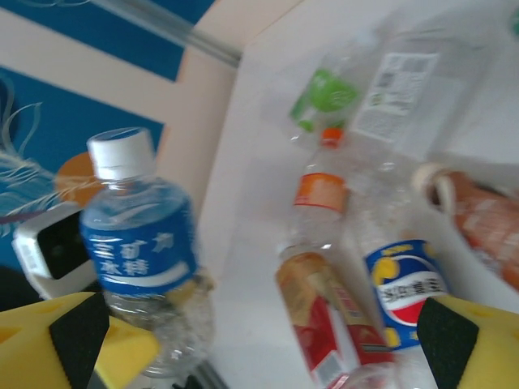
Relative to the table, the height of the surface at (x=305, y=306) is 2.4 inches.
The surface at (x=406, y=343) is 2.1 inches above the table.
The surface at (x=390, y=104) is 1.9 inches above the table.
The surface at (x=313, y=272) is 1.9 inches above the table.
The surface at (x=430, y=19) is 0.0 inches above the table.
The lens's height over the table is 11.3 inches.
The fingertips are 9.0 inches off the table.
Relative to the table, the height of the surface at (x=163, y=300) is 8.8 inches.
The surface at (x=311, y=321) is 2.5 inches above the table.
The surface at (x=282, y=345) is 0.0 inches above the table.
